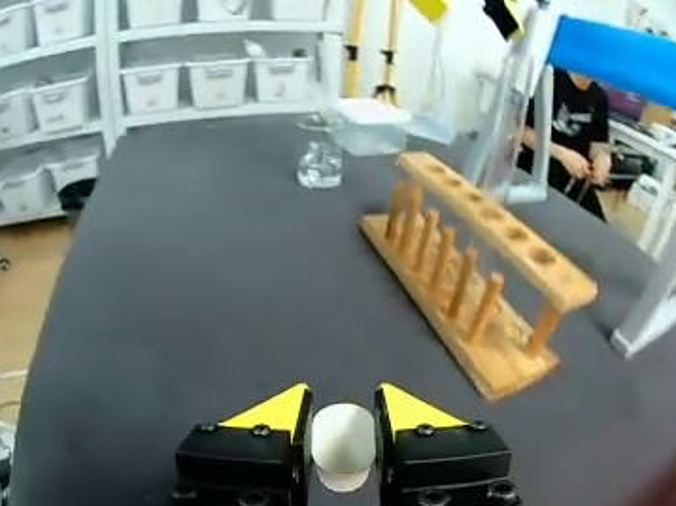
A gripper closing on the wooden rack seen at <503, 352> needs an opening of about 0.10 metres.
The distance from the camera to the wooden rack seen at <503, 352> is 0.27 metres.
